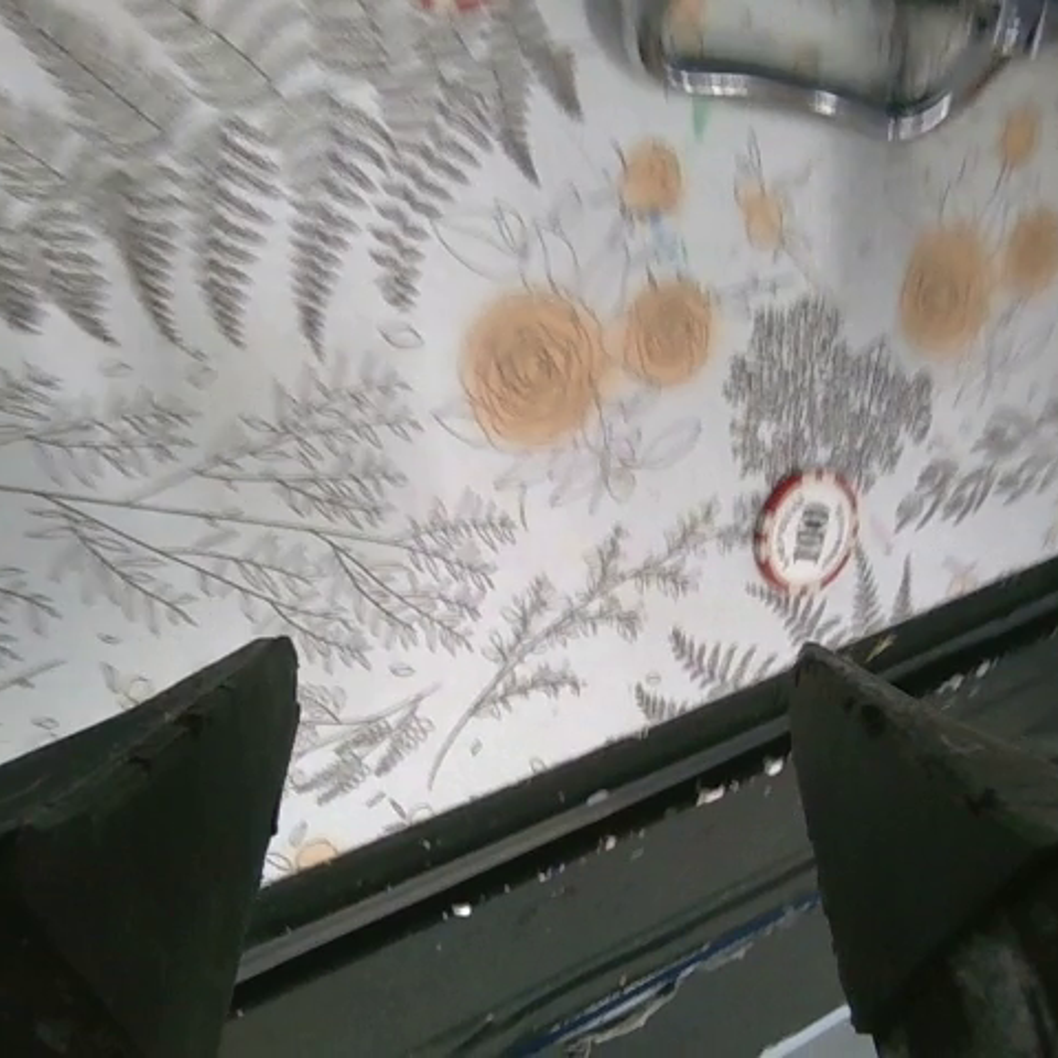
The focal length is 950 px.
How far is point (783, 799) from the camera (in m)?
0.33
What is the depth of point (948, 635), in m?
0.35
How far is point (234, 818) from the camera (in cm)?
11.8
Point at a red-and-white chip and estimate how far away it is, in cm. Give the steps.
Pixel: (807, 519)
Edge pixels: (805, 472), (805, 589)
Span in pixels = 589 − 472 = 117 px
Physical span ≈ 3.8 cm
Depth = focal length × physical span ÷ span in pixels = 950 × 3.8 ÷ 117 = 30.9 cm
